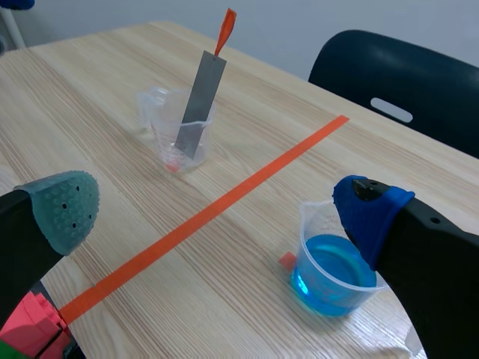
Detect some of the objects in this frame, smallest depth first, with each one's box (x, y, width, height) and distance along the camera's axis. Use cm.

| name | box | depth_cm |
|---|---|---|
| clear plastic cup | [291, 201, 96, 115] | 23.6 |
| orange tape strip | [60, 116, 288, 208] | 29.0 |
| gray metal strip | [175, 51, 51, 108] | 39.4 |
| clear plastic cup | [137, 87, 78, 85] | 42.2 |
| black chair | [308, 30, 171, 128] | 65.0 |

